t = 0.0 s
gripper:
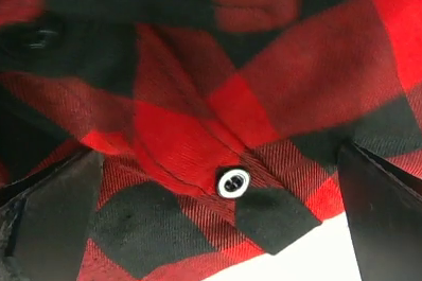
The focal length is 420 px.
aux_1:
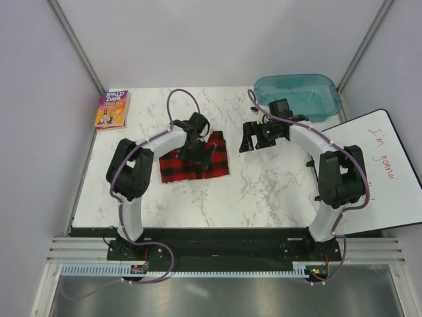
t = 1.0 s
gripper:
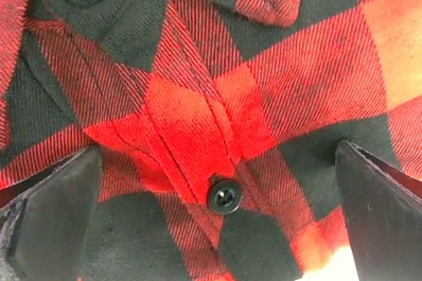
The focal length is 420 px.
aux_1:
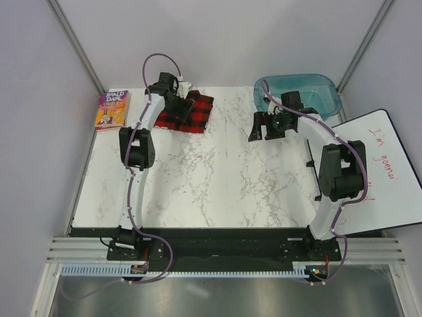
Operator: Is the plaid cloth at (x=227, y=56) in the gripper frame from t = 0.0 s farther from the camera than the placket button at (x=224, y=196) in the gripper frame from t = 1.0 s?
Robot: no
